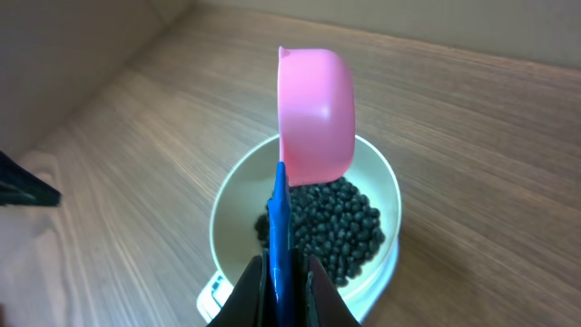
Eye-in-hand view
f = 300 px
sensor-to-spot at (485, 15) distance ... 35.0 cm.
sensor-to-spot at (192, 198) distance ... 43.8 cm.
sensor-to-spot at (54, 88) distance ... 71.0 cm.
